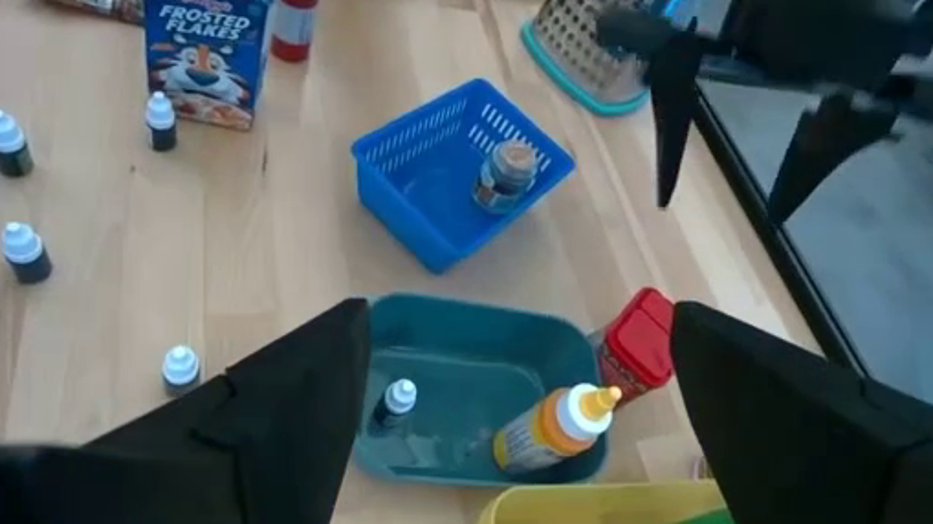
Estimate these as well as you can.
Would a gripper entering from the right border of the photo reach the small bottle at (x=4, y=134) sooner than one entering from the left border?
No.
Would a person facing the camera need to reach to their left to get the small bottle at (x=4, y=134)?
No.
